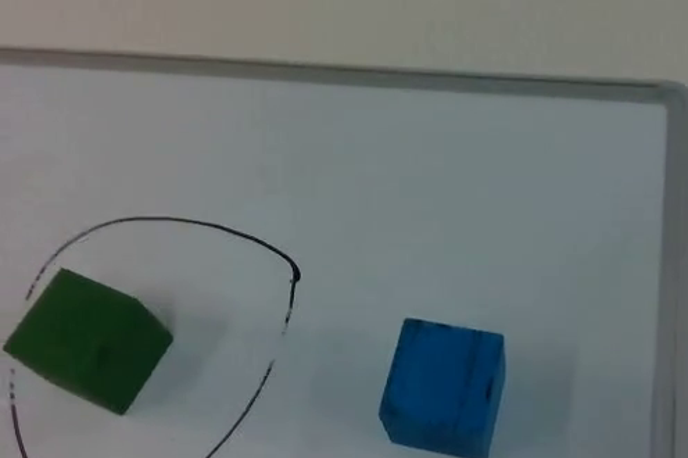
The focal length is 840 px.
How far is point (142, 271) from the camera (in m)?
0.481
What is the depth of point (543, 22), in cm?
53.7
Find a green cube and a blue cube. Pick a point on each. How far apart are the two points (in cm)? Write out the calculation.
Green cube: pixel (88, 339), depth ≈ 40.7 cm
Blue cube: pixel (444, 389), depth ≈ 37.8 cm
Offset across the image ≈ 17.1 cm
Depth offset = 40.7 - 37.8 = 2.9 cm
Straight-line distance = sqrt(offset across the image^2 + depth offset^2) = sqrt(17.1^2 + 2.9^2) = 17.3 cm
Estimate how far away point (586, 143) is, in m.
0.489
